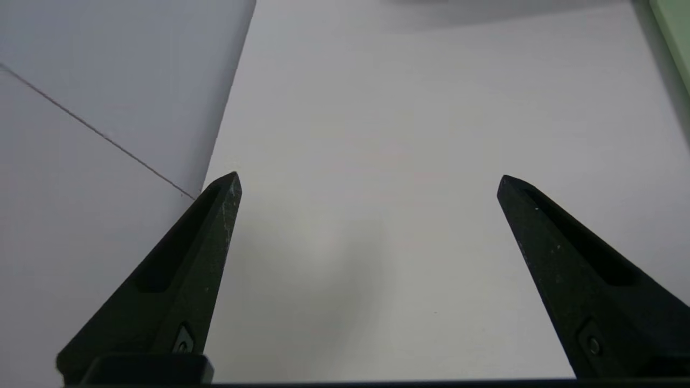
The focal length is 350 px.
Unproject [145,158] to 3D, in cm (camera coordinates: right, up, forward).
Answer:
(-16.9, 3.2, 29.3)

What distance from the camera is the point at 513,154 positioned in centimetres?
28.7

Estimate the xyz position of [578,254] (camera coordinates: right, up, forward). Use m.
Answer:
(0.057, -0.014, 0.084)

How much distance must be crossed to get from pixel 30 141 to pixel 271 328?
201 mm

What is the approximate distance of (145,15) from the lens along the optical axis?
0.962 ft

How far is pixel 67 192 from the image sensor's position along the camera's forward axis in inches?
9.06

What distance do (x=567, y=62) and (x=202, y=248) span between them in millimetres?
357

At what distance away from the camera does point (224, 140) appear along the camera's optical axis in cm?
37.2

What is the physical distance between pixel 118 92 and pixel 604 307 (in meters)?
0.319

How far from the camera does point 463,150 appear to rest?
0.986 feet

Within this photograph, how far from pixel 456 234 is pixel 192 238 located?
0.729 ft

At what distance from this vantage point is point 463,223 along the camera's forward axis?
0.272 m

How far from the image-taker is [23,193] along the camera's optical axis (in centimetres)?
20.6

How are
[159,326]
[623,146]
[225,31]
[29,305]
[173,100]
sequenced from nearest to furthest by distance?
[159,326] < [29,305] < [623,146] < [173,100] < [225,31]

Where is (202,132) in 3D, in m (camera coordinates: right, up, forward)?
(-0.151, 0.068, 0.369)

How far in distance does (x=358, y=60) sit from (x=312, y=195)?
0.541 ft

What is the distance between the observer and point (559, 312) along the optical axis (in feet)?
0.296

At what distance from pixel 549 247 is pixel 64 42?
0.300m

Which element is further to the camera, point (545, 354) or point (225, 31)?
point (225, 31)

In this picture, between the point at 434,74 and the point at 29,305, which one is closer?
the point at 29,305

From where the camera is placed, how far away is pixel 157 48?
0.306 metres

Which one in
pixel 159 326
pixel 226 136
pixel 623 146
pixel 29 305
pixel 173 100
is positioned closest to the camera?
pixel 159 326

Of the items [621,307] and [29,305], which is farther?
[29,305]
